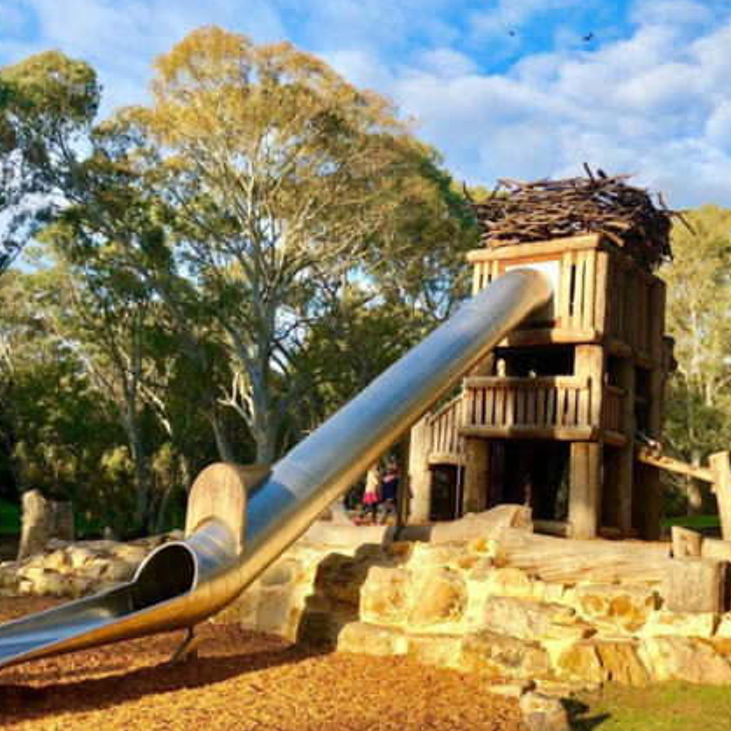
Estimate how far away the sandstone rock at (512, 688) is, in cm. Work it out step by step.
Edge pixels: (487, 688), (535, 688)
Actual span ≈ 37.2 cm
Span in pixels = 535 - 487 = 48 px
Focal length ≈ 890 px
Distance = focal length * actual span / span in pixels = 890 * 37.2 / 48 = 689.8 cm
